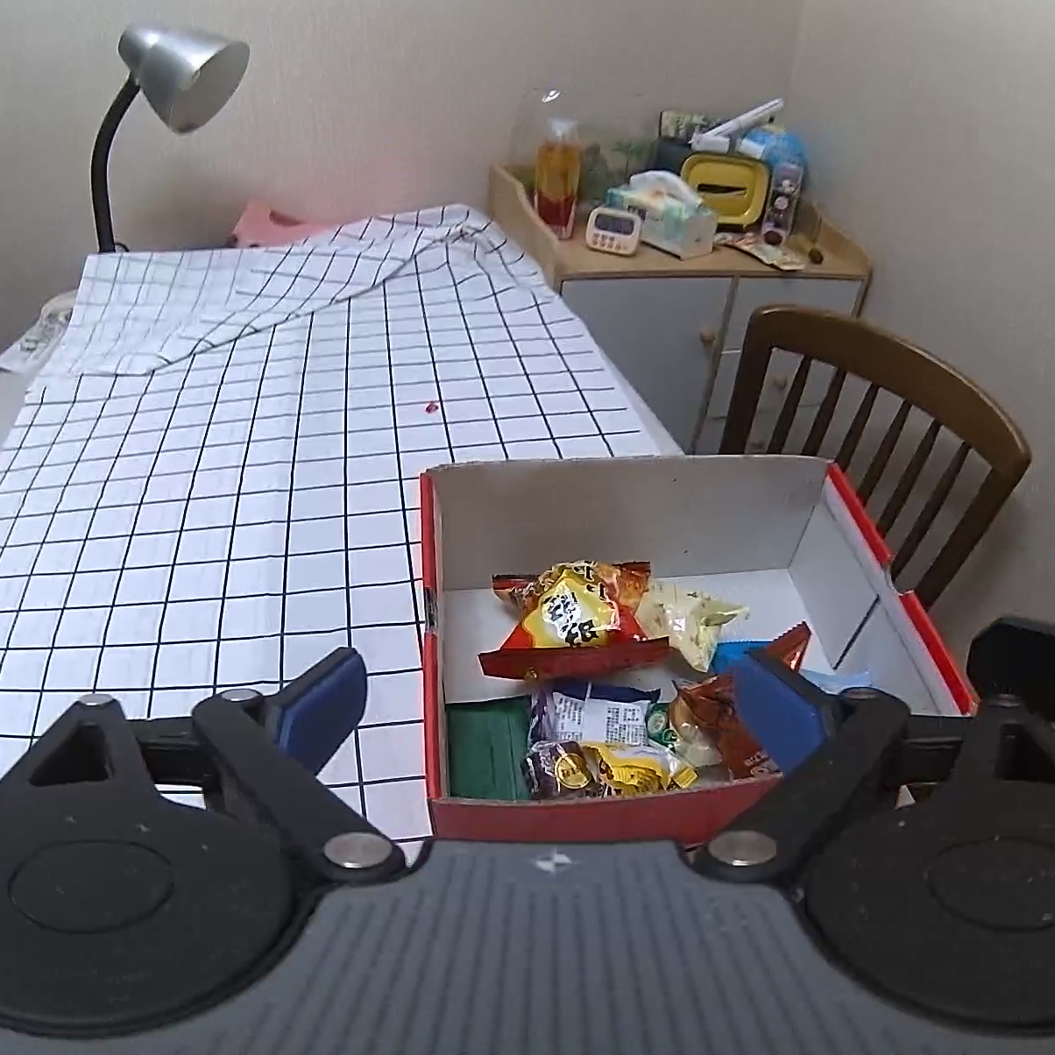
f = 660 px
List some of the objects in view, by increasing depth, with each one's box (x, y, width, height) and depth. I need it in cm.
1. brown snack bag: [678, 675, 99, 104]; 34.3 cm
2. red yellow snack bag: [479, 562, 190, 117]; 37.7 cm
3. clear plastic snack package: [635, 581, 113, 91]; 38.9 cm
4. red and white box: [421, 456, 555, 389]; 47.7 cm
5. silver desk lamp: [91, 25, 159, 228]; 55.3 cm
6. wooden chair: [719, 306, 312, 300]; 83.4 cm
7. amber liquid bottle: [534, 119, 49, 120]; 87.7 cm
8. white digital timer: [585, 207, 56, 49]; 90.9 cm
9. tissue box: [606, 184, 112, 74]; 91.6 cm
10. wooden cabinet: [489, 166, 383, 287]; 97.8 cm

